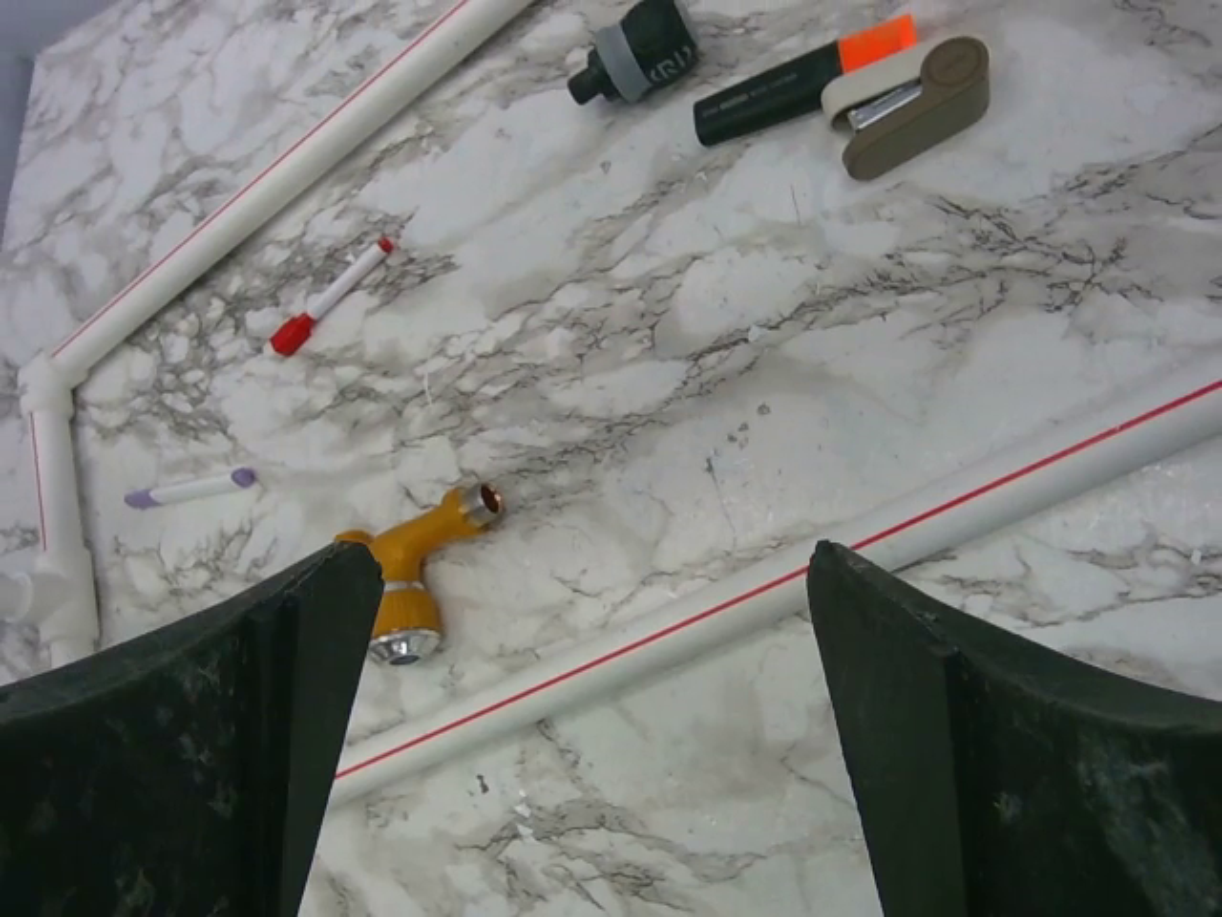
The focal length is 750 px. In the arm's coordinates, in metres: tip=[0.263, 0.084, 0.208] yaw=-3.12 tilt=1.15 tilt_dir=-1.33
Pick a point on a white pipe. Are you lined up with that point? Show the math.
White pipe: pixel (1165, 419)
Spot straight below the gripper: (798, 598)
Error right in the picture ≈ 0.133 m
Error up in the picture ≈ 0.058 m
Picture right, in the arm's axes = (cos(yaw), sin(yaw)) = (cos(-3.12), sin(-3.12)) = (-1.000, -0.022)
Picture up, in the arm's axes = (-sin(yaw), cos(yaw)) = (0.022, -1.000)
Move = error right × picture right + error up × picture up = 0.133 × (-1.000, -0.022) + 0.058 × (0.022, -1.000) = (-0.132, -0.061) m
Target = tip + move = (0.263, 0.084) + (-0.132, -0.061) = (0.131, 0.023) m
Length of the move = √((-0.132)² + (-0.061)²) = 0.145 m
Lined up (within 0.02 m)? 0.145 ≥ 0.02, so no
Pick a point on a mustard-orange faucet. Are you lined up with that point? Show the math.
Mustard-orange faucet: pixel (409, 631)
Spot straight below the gripper: (798, 598)
Error right in the picture ≈ -0.191 m
Error up in the picture ≈ -0.010 m
Picture right, in the arm's axes = (cos(yaw), sin(yaw)) = (cos(-3.12), sin(-3.12)) = (-1.000, -0.022)
Picture up, in the arm's axes = (-sin(yaw), cos(yaw)) = (0.022, -1.000)
Move = error right × picture right + error up × picture up = -0.191 × (-1.000, -0.022) + (-0.010) × (0.022, -1.000) = (0.191, 0.014) m
Target = tip + move = (0.263, 0.084) + (0.191, 0.014) = (0.454, 0.098) m
Length of the move = √(0.191² + 0.014²) = 0.192 m
Lined up (within 0.02 m)? 0.192 ≥ 0.02, so no
